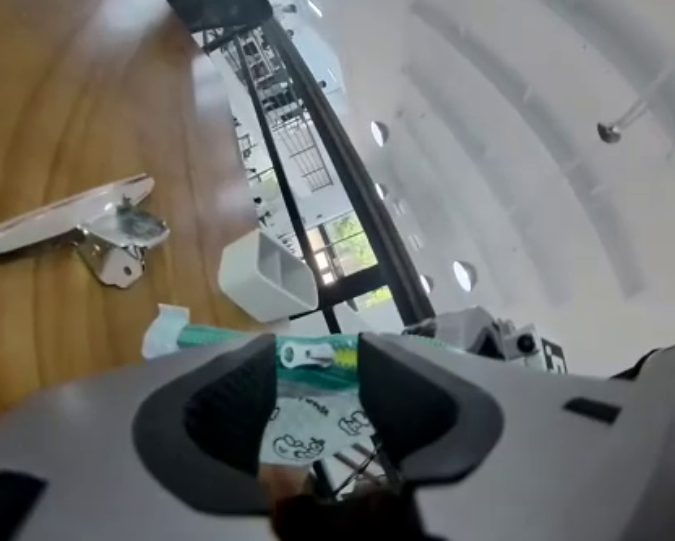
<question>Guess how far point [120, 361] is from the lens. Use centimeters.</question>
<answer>about 13.9 centimeters</answer>
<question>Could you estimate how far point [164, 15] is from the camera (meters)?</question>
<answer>about 0.272 meters</answer>
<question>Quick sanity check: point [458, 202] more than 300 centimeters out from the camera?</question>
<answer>yes</answer>
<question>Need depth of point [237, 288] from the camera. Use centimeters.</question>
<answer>about 30.2 centimeters</answer>
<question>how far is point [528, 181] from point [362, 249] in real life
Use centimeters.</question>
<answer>about 389.4 centimeters</answer>
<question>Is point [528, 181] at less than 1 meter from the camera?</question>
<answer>no</answer>
